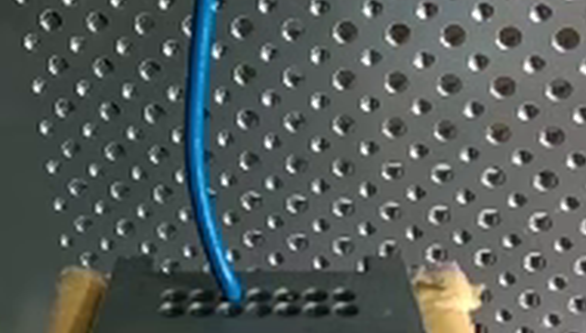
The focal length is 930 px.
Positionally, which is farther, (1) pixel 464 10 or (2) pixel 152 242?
(2) pixel 152 242

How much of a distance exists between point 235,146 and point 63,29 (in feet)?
0.280

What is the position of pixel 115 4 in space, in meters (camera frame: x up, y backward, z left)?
(0.064, -0.364, 0.070)

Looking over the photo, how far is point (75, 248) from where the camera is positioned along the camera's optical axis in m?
0.430

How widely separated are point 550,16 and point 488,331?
0.489ft

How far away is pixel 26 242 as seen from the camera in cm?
43.3

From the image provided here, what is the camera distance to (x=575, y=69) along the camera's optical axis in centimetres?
34.8

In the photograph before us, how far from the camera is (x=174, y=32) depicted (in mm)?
365

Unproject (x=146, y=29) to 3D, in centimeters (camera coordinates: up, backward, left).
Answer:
(5.5, -36.9, 5.9)

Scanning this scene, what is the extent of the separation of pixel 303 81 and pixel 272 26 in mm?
26

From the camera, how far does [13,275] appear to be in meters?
0.445

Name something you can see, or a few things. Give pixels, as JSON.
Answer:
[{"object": "thin cable", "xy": [205, 50]}]

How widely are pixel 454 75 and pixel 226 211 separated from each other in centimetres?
11.7

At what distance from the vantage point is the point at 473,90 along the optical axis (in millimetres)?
360

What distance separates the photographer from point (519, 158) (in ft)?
1.231

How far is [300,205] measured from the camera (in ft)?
1.323
